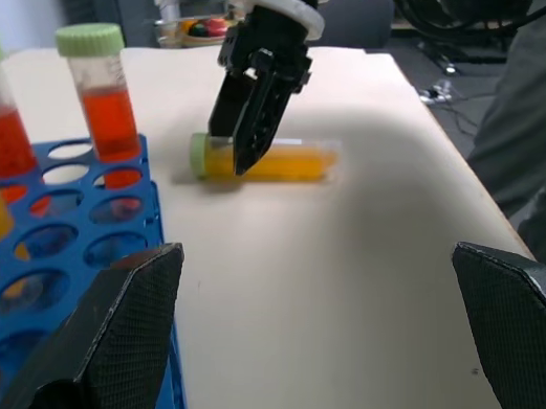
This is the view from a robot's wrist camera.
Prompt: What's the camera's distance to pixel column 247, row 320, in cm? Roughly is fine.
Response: It's roughly 21 centimeters from the lens.

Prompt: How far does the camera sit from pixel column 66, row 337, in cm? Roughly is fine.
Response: Pixel column 66, row 337 sits about 6 centimeters away.

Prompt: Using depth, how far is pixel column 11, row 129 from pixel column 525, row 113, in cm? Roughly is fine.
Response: I'd say 89 centimeters.

